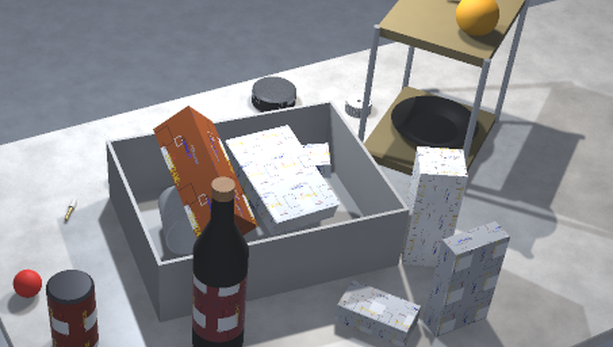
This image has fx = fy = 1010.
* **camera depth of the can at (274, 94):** 6 ft
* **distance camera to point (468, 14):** 5 ft
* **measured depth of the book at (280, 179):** 5 ft
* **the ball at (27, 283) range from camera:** 5 ft
